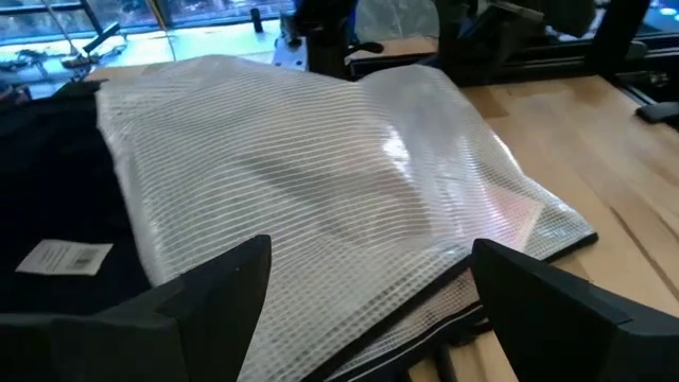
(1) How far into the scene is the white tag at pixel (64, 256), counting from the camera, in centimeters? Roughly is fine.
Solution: Around 29cm.
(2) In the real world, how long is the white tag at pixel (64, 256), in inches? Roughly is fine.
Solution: 3in or so.
